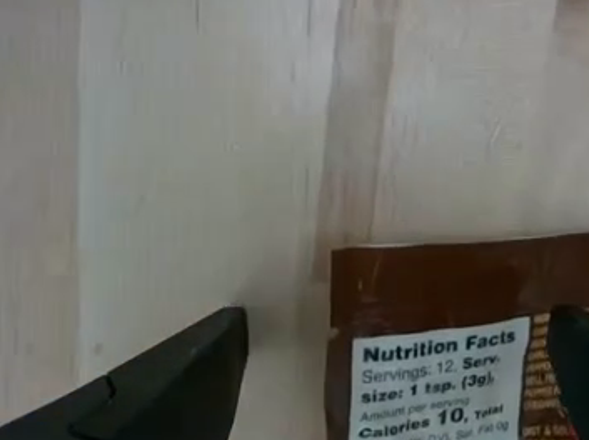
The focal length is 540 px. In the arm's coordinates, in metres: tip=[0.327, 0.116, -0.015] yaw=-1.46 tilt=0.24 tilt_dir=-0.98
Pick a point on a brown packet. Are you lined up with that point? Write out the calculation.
Brown packet: at (486, 379)
Spot straight below the gripper: (398, 327)
Error right in the image ≈ 0.015 m
Error up in the image ≈ -0.009 m
Image right, in the arm's axes = (cos(yaw), sin(yaw)) = (cos(-1.46), sin(-1.46)) = (0.111, -0.994)
Image up, in the arm's axes = (-sin(yaw), cos(yaw)) = (0.994, 0.111)
Move = error right × image right + error up × image up = 0.015 × (0.111, -0.994) + (-0.009) × (0.994, 0.111) = (-0.007, -0.016) m
New position = tip + move = (0.327, 0.116) + (-0.007, -0.016) = (0.320, 0.100) m
Distance to move = √((-0.007)² + (-0.016)²) = 0.017 m
Lined up (within 0.02 m)? 0.017 < 0.02, so yes
